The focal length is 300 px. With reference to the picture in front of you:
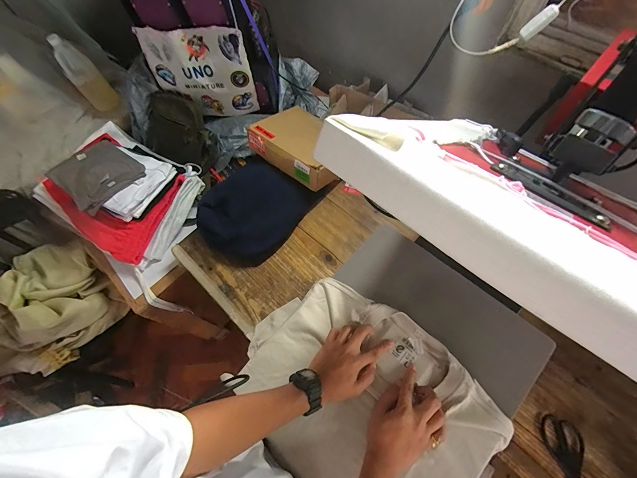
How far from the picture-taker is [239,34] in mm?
753

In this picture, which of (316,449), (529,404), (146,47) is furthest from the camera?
(146,47)

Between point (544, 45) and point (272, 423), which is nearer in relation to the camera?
point (272, 423)

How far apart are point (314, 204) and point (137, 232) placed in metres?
0.534

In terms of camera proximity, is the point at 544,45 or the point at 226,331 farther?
the point at 226,331

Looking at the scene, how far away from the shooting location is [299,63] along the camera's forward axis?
3.402ft

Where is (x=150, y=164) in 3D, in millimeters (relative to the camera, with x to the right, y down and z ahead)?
(-519, -228, 911)

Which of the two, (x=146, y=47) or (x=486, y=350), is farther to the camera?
(x=146, y=47)

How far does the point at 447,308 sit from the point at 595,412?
1.209 feet

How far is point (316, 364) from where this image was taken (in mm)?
524

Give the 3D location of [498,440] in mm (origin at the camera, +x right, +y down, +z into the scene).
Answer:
(285, 320, 470)

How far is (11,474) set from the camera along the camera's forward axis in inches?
7.73

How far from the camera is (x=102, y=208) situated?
2.756ft

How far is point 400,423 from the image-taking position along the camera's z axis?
0.450m

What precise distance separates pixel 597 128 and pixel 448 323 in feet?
1.252

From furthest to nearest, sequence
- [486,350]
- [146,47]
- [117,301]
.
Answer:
[117,301], [146,47], [486,350]

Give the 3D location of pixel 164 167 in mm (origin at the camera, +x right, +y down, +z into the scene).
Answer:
(-480, -221, 921)

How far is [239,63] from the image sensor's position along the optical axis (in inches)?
32.00

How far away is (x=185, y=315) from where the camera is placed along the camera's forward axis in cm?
103.5

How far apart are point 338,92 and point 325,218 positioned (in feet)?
1.353

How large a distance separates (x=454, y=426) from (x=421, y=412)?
2.76 inches

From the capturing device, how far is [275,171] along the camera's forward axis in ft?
2.722

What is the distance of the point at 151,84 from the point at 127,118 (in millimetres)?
188
